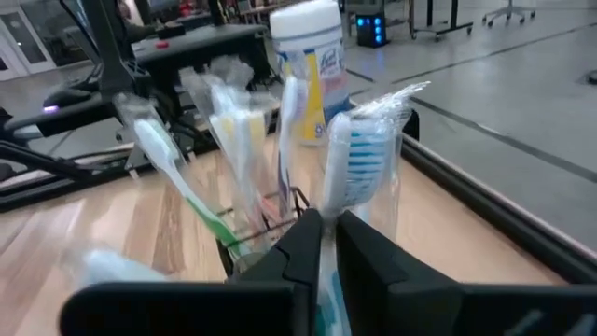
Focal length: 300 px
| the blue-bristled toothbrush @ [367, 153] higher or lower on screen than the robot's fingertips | higher |
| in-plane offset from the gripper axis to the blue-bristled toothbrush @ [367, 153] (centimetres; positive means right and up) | (2, 2) |
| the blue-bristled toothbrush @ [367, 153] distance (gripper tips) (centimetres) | 3 |
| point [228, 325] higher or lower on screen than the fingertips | lower |
